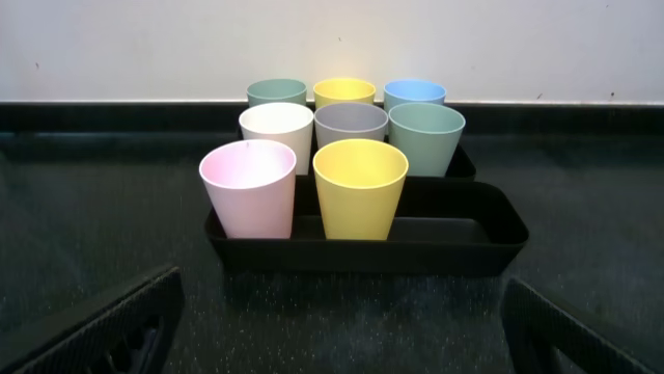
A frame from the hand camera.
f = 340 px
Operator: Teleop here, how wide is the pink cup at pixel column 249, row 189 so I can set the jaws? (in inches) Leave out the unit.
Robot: 2.7
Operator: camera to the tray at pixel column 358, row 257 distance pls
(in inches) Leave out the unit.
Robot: 10.6
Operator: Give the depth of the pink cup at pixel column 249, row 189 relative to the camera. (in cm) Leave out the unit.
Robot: 24.7
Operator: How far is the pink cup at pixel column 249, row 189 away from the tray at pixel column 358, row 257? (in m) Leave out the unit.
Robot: 0.101
